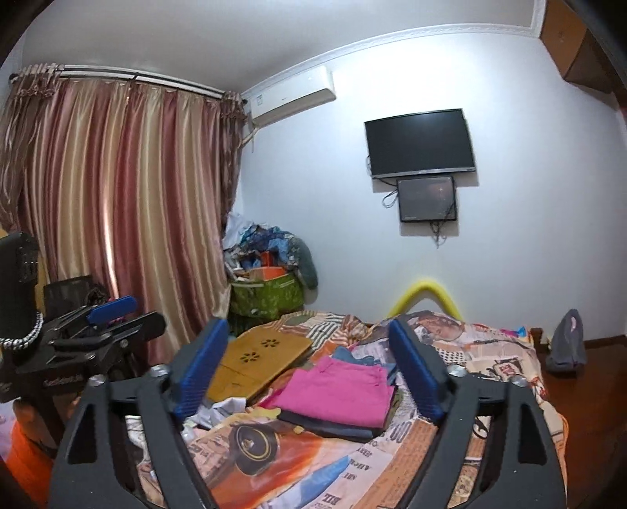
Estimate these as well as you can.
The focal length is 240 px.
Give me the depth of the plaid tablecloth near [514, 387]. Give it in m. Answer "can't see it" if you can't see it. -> can't see it
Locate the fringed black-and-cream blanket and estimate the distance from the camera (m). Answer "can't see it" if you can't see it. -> can't see it
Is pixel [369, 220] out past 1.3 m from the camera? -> yes
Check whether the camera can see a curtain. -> yes
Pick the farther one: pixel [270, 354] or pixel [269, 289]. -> pixel [269, 289]
